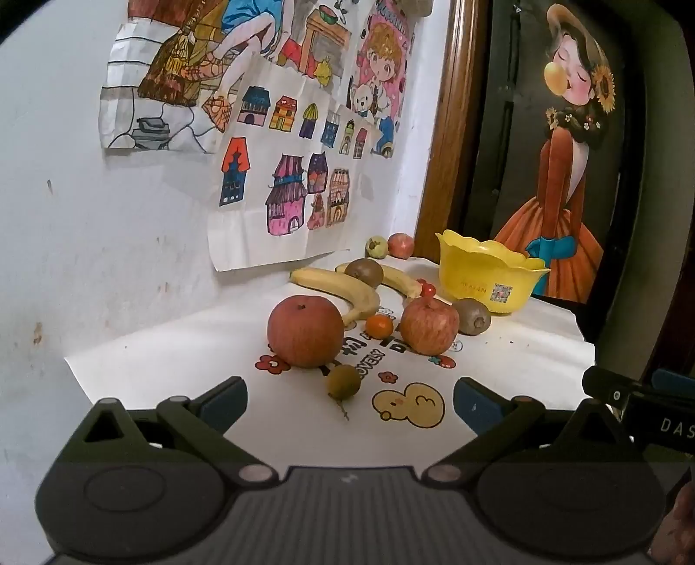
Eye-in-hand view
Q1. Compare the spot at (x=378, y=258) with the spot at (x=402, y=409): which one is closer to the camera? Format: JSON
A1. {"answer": "spot at (x=402, y=409)"}

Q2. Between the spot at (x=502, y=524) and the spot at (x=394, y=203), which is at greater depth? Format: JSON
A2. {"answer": "spot at (x=394, y=203)"}

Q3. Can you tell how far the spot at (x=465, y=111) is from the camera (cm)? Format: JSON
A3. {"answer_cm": 67.0}

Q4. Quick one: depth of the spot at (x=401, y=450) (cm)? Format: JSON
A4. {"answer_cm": 21.0}

